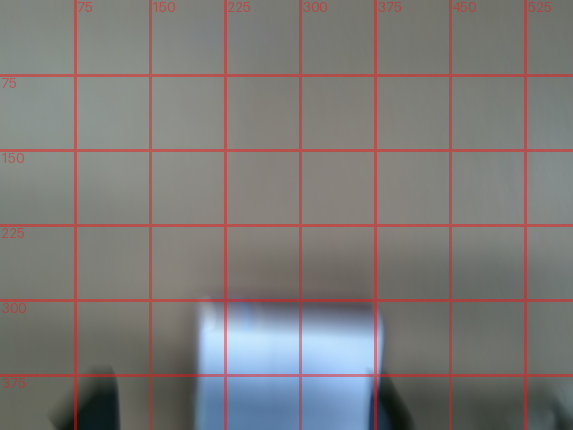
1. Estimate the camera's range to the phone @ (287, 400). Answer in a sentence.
The z-distance from the camera to the phone @ (287, 400) is 17.6 centimetres.
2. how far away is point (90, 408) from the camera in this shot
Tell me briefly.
Looking through the camera, point (90, 408) is about 12.4 centimetres away.
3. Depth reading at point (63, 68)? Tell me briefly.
Point (63, 68) is at a depth of 18.0 centimetres.
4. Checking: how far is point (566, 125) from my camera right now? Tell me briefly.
The depth at point (566, 125) is 18.3 centimetres.
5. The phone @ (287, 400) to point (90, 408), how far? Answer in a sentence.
As the crow flies, the phone @ (287, 400) to point (90, 408) is 8.2 centimetres.
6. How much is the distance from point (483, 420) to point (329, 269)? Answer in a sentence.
The actual distance between point (483, 420) and point (329, 269) is close to 9.9 centimetres.
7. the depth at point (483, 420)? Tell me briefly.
Measured from the camera, point (483, 420) is 19.1 centimetres away.
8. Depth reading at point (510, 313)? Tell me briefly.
Measured from the camera, point (510, 313) is 18.8 centimetres away.
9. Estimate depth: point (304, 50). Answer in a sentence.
From the viewpoint of this photo, point (304, 50) is 18.0 centimetres away.
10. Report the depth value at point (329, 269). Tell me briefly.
The z-distance from the camera to point (329, 269) is 18.6 centimetres.
